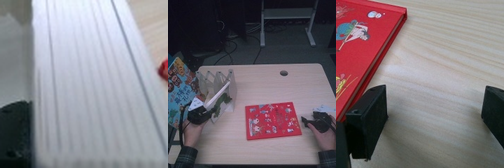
**Question:** closer one? point (x=7, y=99) / point (x=2, y=21)
**Answer:** point (x=7, y=99)

**Question:** How far away from the viewer does point (x=16, y=68) sit? Report lengths in m. Digits only.
**Answer:** 0.228

**Question:** Point (x=154, y=16) is how far from the camera? Report lengths in m. Digits only.
**Answer:** 0.302

**Question:** Along the viewing direction, how far away is point (x=110, y=165)? Report lengths in m. Digits only.
**Answer:** 0.044

**Question:** How far away does point (x=163, y=83) sit from the point where this was shot? Report lengths in m. Digits only.
**Answer:** 0.244

